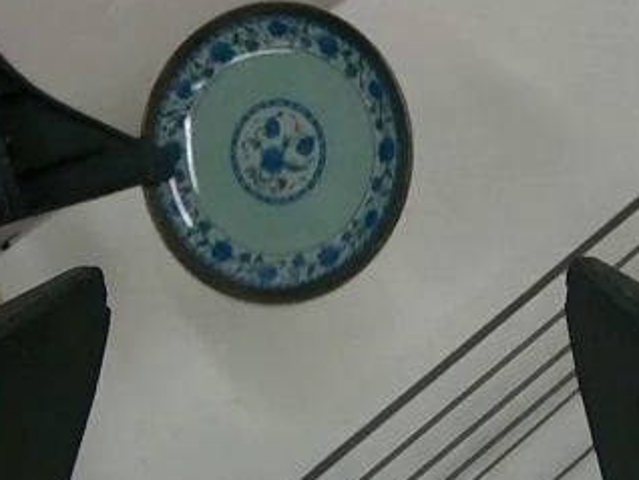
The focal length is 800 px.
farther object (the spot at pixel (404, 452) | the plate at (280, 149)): The spot at pixel (404, 452).
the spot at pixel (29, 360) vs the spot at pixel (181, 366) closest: The spot at pixel (29, 360).
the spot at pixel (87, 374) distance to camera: 141 millimetres.
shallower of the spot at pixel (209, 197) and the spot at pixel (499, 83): The spot at pixel (209, 197).
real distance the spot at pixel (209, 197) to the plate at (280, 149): 46 millimetres.
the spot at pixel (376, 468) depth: 506 millimetres.
